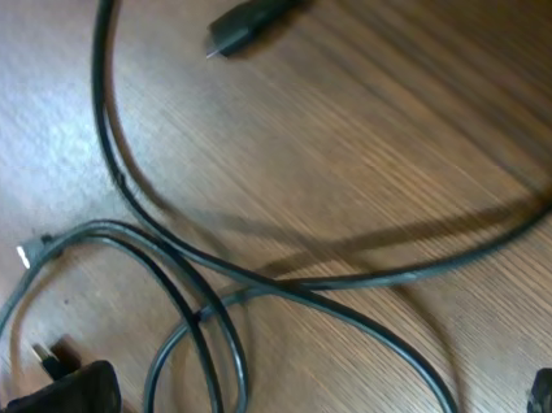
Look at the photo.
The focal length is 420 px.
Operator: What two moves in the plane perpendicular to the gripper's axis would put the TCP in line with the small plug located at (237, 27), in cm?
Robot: Left: 4.1 centimetres; up: 7.7 centimetres.
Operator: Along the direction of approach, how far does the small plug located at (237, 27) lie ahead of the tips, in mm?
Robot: 137 millimetres.
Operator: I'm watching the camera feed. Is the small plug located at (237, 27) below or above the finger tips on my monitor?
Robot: Above.
